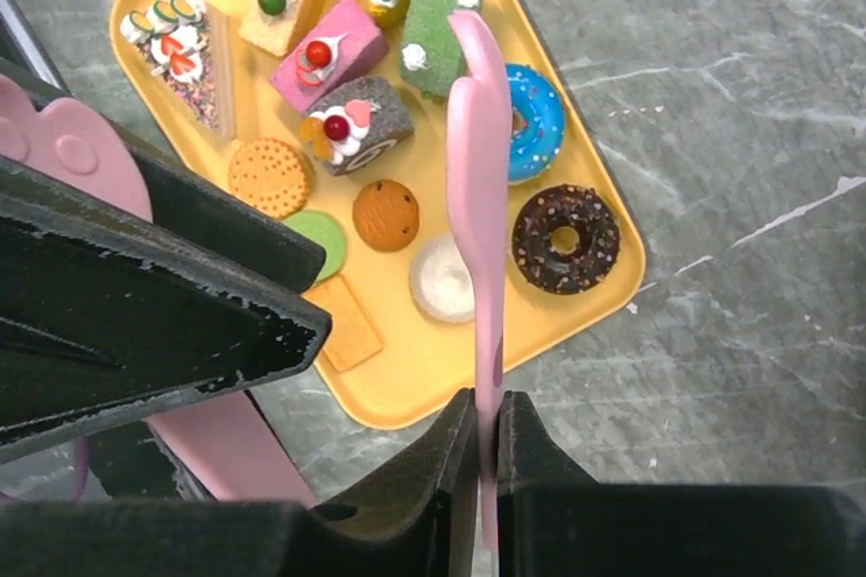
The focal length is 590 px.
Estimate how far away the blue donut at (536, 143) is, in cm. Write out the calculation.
True span ≈ 6.0 cm
Opposite edges: (535, 69), (538, 175)
Span in the image = √((538 - 535)² + (175 - 69)²) = 106 px
Distance = focal length × true span / span in the image = 590 × 6.0 / 106 = 33.4 cm
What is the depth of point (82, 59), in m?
0.354
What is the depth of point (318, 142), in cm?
31.3
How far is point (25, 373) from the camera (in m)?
0.096
